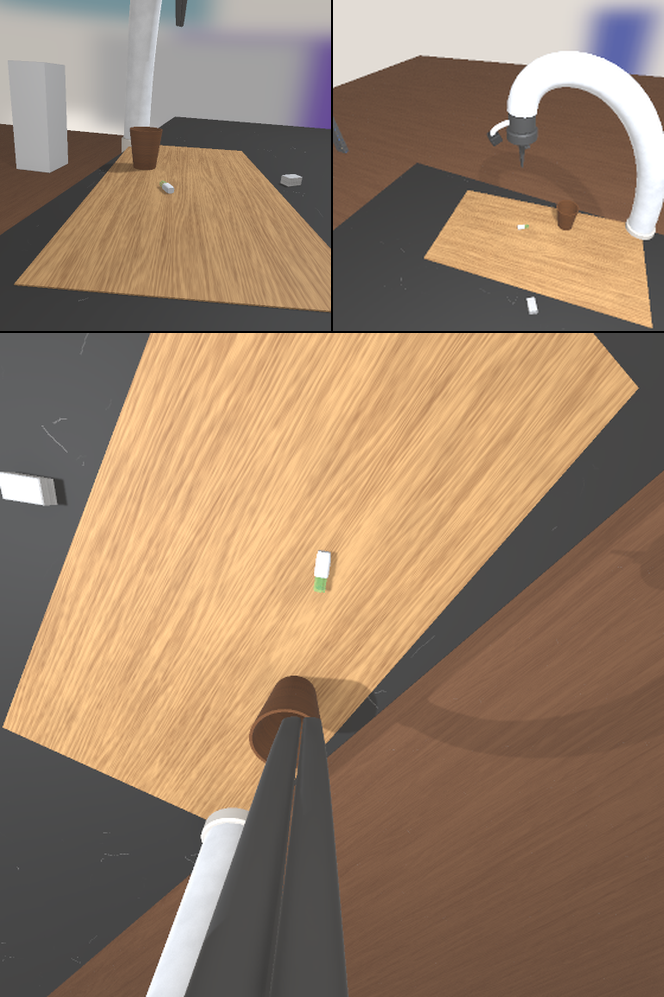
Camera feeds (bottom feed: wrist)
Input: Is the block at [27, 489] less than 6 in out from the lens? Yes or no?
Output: No.
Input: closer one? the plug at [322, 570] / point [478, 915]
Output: The plug at [322, 570], it seems.
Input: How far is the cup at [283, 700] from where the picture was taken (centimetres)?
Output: About 35.2 cm from the camera.
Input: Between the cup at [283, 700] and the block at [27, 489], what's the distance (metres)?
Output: I get 0.289 m.
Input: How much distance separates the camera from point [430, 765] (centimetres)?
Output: Close to 146.2 cm.
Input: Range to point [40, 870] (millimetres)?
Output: About 570 mm.
